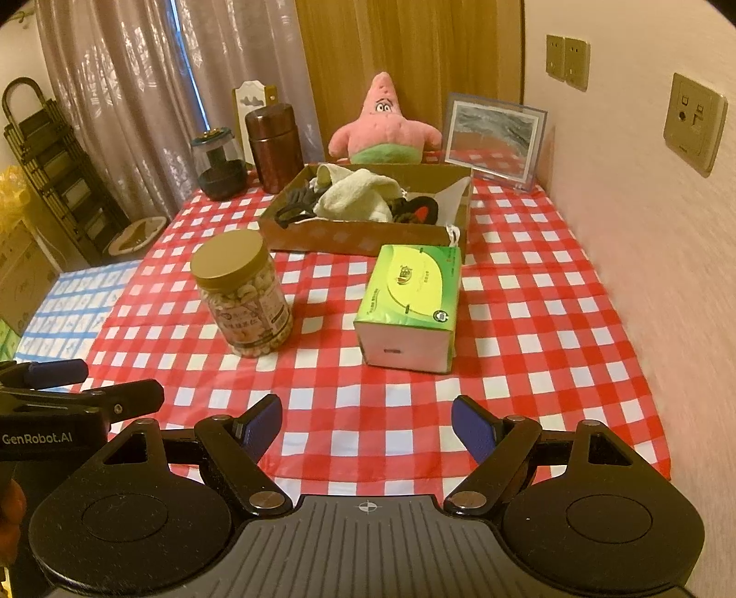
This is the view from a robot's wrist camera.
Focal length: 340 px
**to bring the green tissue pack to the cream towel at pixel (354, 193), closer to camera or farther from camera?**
Farther

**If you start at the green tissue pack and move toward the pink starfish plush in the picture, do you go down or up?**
Up

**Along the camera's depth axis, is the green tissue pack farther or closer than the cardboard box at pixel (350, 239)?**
Closer

